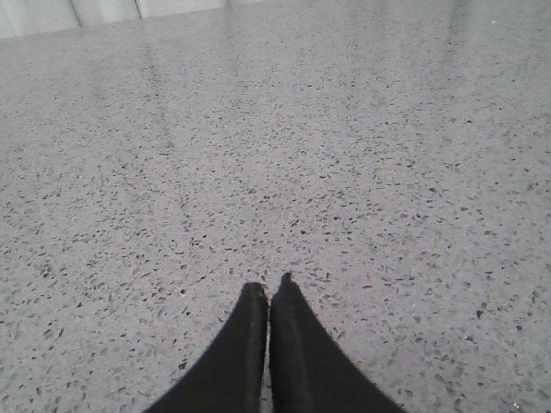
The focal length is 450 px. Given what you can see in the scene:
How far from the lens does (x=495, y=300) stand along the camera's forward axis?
0.16 metres

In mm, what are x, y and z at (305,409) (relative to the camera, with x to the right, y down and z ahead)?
(4, 29, 66)

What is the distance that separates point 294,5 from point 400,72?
24.3 centimetres

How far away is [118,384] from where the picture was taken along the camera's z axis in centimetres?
15.4

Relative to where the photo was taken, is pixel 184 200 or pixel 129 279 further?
pixel 184 200

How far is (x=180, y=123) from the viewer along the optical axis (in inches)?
12.04

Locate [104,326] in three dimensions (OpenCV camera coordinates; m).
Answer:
(-0.064, 0.045, 0.173)

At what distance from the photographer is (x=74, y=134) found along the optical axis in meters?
0.31

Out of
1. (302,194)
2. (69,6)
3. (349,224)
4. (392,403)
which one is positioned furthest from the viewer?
(69,6)

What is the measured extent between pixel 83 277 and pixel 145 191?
62 millimetres

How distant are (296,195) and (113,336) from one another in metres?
0.10

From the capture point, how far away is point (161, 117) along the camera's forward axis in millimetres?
316

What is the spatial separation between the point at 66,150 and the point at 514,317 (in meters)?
0.26

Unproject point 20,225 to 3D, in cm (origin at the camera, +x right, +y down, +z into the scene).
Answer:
(-12.9, 0.9, 23.1)

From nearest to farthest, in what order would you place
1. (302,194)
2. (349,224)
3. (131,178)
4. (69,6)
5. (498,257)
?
(498,257), (349,224), (302,194), (131,178), (69,6)

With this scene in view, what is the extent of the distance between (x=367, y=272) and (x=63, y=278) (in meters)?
0.13

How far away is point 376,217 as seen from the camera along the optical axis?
20.6 centimetres

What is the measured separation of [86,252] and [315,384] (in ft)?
0.54

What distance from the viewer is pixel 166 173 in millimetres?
256

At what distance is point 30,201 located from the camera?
24.8 centimetres

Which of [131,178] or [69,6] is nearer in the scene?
[131,178]

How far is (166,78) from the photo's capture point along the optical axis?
14.82 inches

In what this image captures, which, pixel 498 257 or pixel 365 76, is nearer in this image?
pixel 498 257
